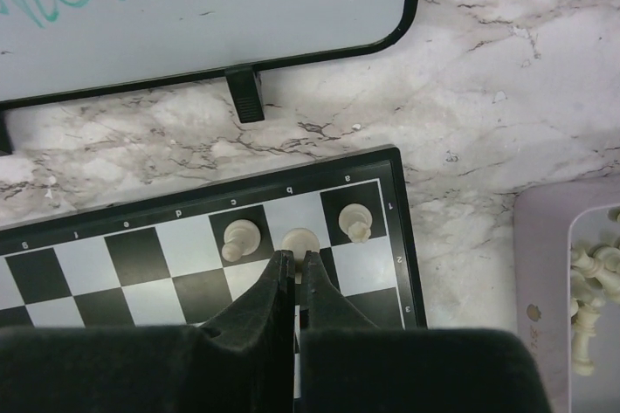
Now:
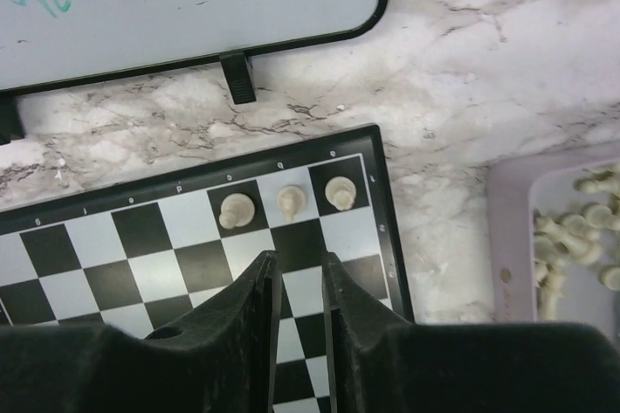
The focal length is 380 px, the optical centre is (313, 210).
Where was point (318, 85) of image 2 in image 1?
[332, 102]
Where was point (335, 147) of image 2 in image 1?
[350, 172]
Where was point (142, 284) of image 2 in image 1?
[137, 314]
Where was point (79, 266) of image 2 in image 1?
[68, 293]
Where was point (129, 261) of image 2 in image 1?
[123, 289]
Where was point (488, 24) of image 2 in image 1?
[521, 39]
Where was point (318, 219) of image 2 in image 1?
[329, 249]
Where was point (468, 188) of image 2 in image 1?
[493, 216]
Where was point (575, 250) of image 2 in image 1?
[611, 286]
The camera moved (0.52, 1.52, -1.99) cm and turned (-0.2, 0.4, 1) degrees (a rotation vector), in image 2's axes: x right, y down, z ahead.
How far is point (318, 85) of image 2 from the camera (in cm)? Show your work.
Same point in image 1: (332, 102)
Lens distortion: small
Without the rotation = (332, 102) rotated by (0.2, -0.4, -1) degrees = (327, 100)
Disparity in y = 100 − 85 = 15 px
Pixels from centre = 100 − 210 = -110 px
Depth = (focal length × move down − pixels from centre × move ahead) / disparity = (380 × 1.52 − (-110) × (-1.99)) / 15 = (577.6 − 218.9) / 15 = 358.7 / 15 = 23.9 cm
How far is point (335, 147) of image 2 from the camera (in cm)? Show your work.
Same point in image 1: (350, 172)
Lens distortion: small
Without the rotation = (350, 172) rotated by (0.2, -0.4, -1) degrees = (347, 170)
Disparity in y = 170 − 147 = 23 px
Pixels from centre = 170 − 210 = -40 px
Depth = (focal length × move down − pixels from centre × move ahead) / disparity = (380 × 1.52 − (-40) × (-1.99)) / 23 = (577.6 − 79.6) / 23 = 498 / 23 = 21.7 cm
